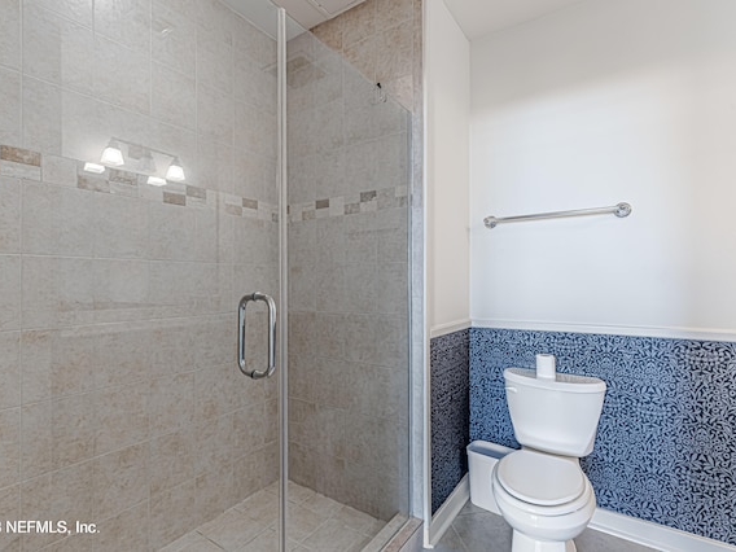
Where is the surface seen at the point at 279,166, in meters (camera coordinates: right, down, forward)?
(-0.32, -0.39, 1.37)

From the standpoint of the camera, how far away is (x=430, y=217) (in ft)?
5.78

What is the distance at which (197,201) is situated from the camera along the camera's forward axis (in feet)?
4.66

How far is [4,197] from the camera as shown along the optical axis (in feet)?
3.71

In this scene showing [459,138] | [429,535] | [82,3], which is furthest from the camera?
[459,138]

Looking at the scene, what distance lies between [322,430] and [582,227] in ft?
5.03

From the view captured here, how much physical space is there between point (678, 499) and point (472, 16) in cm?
245

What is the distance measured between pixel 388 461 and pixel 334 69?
171cm

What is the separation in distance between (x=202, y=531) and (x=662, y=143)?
2.52 m

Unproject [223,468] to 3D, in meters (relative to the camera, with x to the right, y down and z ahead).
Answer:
(-0.57, 0.76, 1.50)

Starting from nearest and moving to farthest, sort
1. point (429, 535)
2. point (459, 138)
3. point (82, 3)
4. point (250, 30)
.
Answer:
point (82, 3)
point (250, 30)
point (429, 535)
point (459, 138)

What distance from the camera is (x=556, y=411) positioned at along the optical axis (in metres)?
1.64

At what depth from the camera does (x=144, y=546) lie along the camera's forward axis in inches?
54.2

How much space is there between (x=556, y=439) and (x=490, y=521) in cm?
56

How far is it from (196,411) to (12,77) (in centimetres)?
122

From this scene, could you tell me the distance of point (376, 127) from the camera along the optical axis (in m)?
1.71

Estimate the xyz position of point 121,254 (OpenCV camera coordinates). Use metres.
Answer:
(-0.82, -0.07, 1.27)

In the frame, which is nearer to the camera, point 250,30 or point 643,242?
point 250,30

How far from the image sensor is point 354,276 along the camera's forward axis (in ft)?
5.31

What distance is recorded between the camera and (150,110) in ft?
4.49

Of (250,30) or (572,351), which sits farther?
(572,351)

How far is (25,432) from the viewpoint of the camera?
46.2 inches

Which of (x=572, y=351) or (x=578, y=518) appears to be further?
(x=572, y=351)
